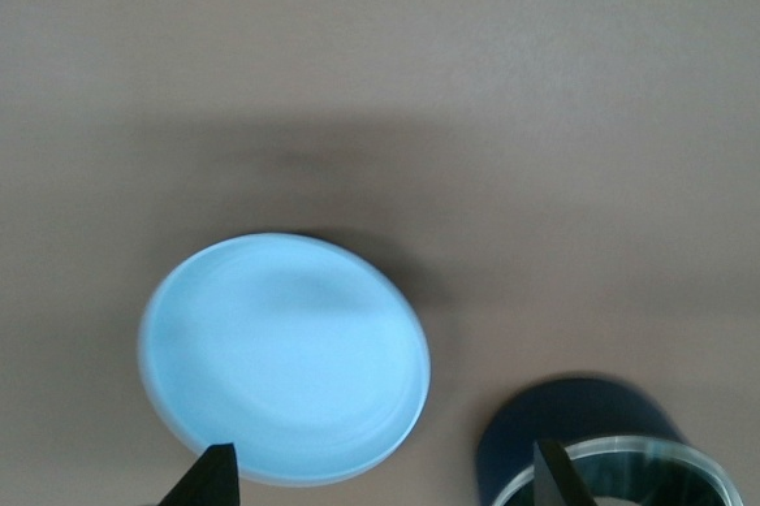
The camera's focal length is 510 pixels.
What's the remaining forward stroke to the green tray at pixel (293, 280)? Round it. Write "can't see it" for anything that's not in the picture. can't see it
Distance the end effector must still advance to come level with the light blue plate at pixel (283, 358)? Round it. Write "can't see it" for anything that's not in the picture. About 21 centimeters.
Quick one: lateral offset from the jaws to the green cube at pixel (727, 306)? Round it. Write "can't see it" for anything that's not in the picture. can't see it
